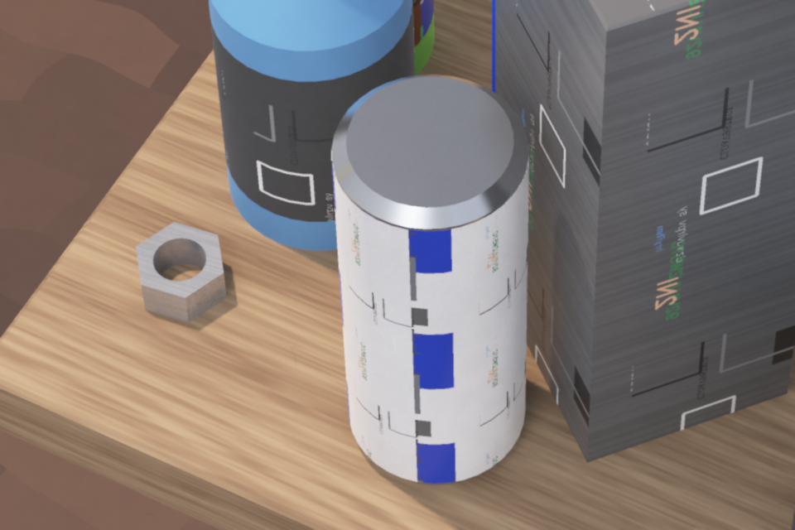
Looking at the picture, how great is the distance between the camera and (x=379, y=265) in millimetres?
841

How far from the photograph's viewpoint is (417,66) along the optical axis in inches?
40.10

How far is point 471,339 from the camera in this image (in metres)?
0.866

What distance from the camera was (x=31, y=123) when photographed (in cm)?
193.9

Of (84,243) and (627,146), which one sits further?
(84,243)

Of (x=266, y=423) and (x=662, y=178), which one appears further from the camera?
(x=266, y=423)

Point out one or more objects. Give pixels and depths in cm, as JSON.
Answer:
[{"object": "can", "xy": [433, 275], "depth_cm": 83.8}]

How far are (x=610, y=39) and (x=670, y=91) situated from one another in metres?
0.033

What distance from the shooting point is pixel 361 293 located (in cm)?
86.0

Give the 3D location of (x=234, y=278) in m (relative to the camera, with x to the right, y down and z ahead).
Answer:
(-0.051, 0.004, 0.974)

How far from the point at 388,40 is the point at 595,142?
0.122 metres

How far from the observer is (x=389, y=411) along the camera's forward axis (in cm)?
89.7

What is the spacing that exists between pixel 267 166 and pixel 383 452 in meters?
0.098

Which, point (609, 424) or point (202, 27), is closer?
point (609, 424)

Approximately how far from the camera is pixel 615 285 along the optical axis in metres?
0.861

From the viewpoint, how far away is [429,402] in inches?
34.92

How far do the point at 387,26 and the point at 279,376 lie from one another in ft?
0.383

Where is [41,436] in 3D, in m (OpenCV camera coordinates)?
(-0.110, 0.053, 0.965)
